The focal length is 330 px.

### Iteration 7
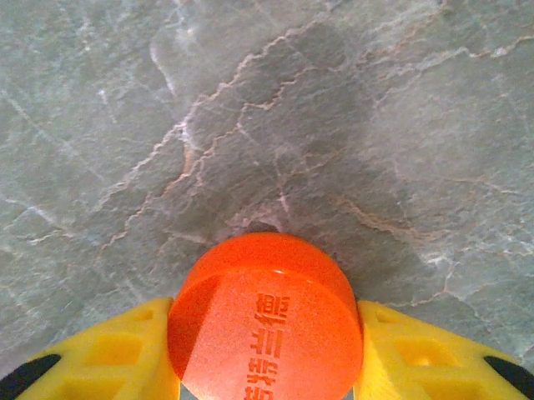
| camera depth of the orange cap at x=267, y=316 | 0.075 m |
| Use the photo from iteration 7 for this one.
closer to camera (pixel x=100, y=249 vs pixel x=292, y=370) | Pixel x=292, y=370 |

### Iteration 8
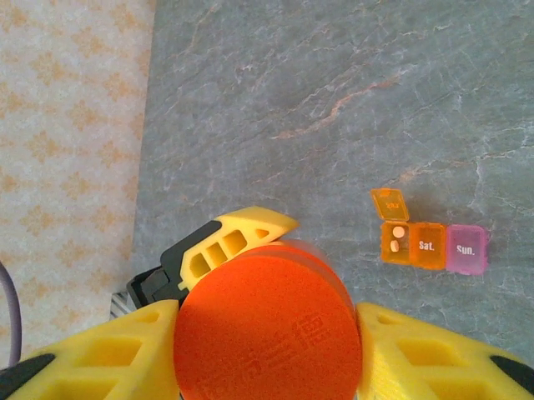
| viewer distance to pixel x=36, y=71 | 0.586 m |
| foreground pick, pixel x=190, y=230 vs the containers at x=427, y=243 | The containers at x=427, y=243 |

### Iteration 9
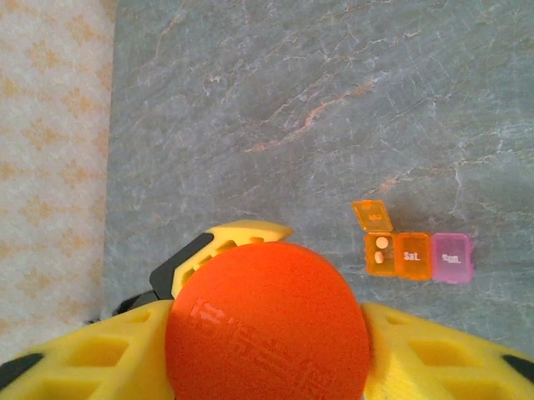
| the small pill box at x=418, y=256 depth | 0.277 m |
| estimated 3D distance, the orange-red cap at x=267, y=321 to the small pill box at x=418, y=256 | 0.239 m |
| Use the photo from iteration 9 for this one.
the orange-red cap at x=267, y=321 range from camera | 0.076 m |

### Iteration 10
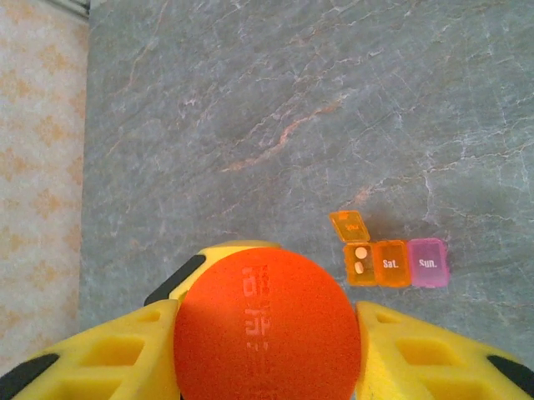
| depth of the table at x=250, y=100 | 0.403 m |
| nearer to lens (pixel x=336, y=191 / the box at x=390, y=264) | The box at x=390, y=264 |
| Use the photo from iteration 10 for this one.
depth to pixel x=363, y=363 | 0.081 m |

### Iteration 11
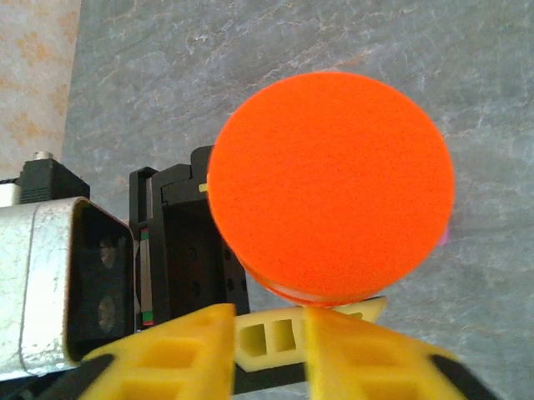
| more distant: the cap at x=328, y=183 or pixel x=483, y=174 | Pixel x=483, y=174 |

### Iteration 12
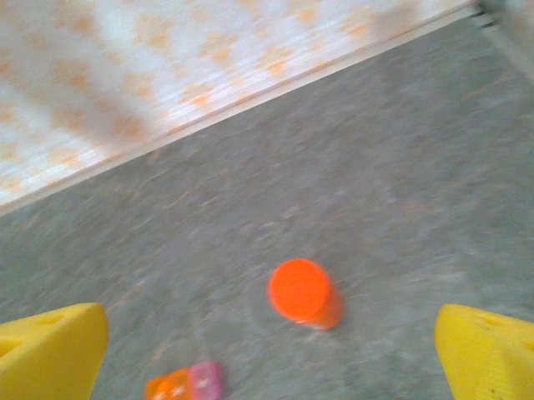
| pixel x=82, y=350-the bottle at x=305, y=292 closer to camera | Pixel x=82, y=350 |
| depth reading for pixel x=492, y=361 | 0.071 m |
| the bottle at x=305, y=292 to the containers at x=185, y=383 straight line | 0.194 m |
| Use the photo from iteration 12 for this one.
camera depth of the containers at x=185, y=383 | 0.357 m |
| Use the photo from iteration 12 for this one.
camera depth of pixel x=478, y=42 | 0.461 m |
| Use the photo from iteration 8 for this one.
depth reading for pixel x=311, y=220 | 0.395 m |
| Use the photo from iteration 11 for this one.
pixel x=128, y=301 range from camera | 0.100 m |
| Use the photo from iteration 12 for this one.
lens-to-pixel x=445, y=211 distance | 0.371 m |
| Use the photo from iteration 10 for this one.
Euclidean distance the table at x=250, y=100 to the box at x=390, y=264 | 0.251 m |
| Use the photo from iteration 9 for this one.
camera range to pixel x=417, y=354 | 0.066 m |
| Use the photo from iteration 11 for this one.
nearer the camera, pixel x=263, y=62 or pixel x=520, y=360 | Pixel x=520, y=360 |
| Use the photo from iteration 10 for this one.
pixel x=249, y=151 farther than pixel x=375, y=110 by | 0.084 m |
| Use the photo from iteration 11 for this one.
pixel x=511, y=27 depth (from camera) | 0.274 m |
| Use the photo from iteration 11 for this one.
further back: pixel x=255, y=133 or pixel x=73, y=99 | Pixel x=73, y=99 |
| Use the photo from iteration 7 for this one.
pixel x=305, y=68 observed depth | 0.077 m |
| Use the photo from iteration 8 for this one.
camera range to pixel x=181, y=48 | 0.583 m |
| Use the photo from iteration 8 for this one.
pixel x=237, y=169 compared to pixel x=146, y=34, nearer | Pixel x=237, y=169 |
